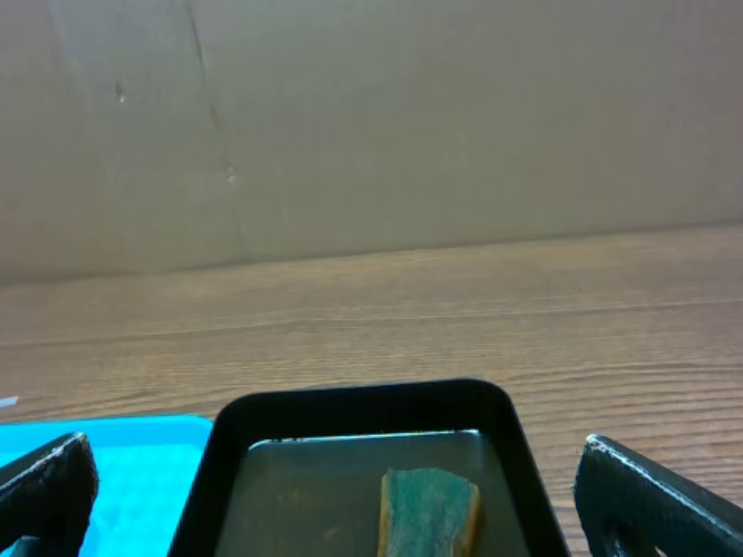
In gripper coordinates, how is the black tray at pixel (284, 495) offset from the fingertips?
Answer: left by 0.031 meters, down by 0.181 meters, forward by 0.154 meters
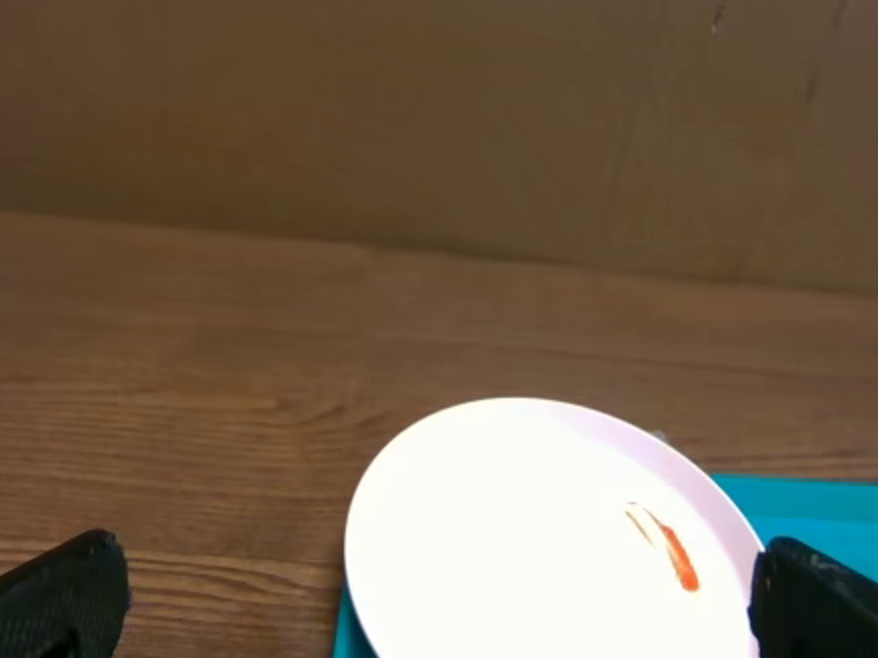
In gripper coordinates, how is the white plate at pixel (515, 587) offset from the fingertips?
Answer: right by 0.034 meters, down by 0.158 meters, forward by 0.142 meters
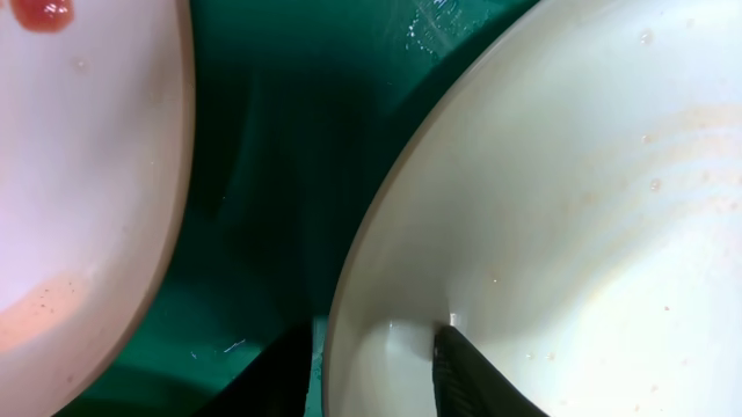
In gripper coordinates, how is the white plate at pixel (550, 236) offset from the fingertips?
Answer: right by 0.045 meters, up by 0.025 meters, forward by 0.010 meters
